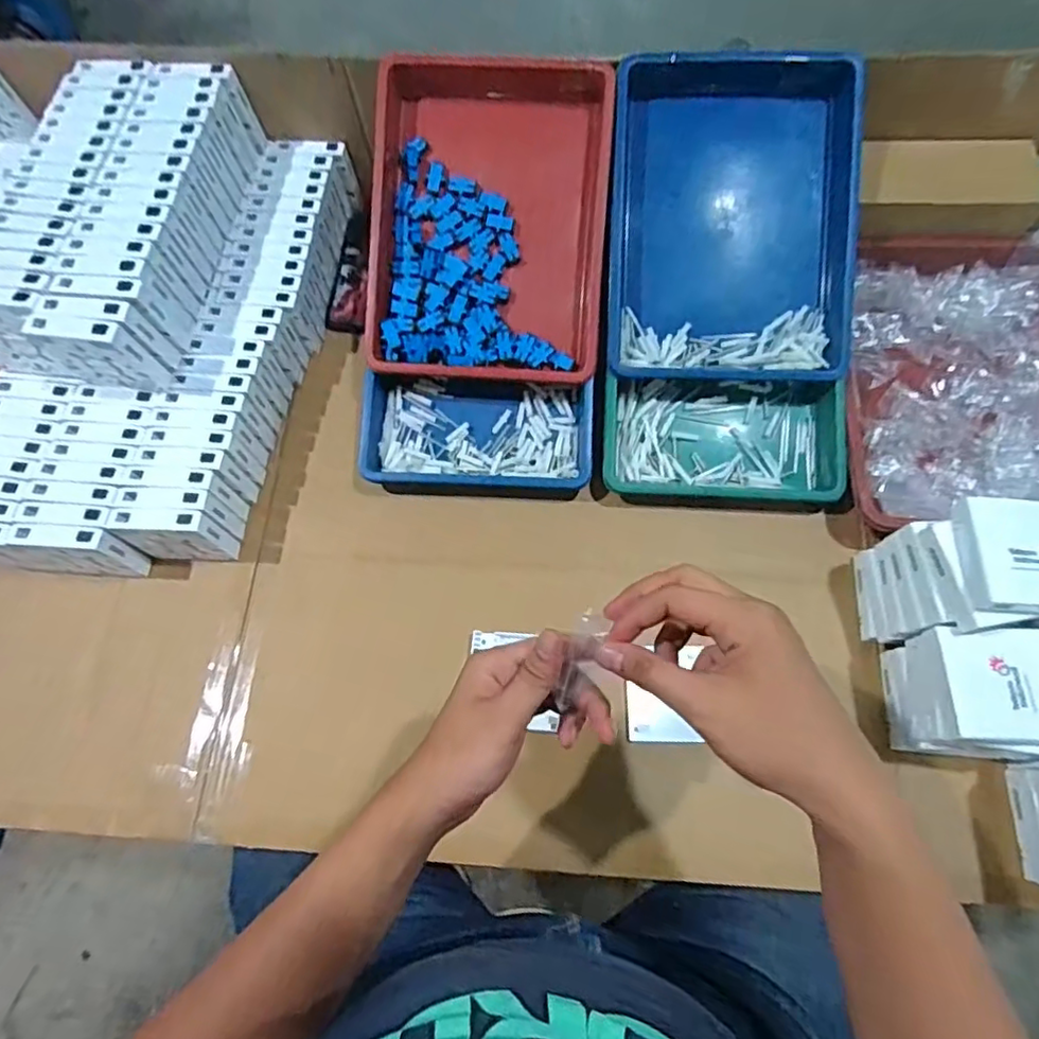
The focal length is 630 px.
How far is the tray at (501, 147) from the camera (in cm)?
65.2
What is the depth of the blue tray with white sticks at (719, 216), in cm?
63.8
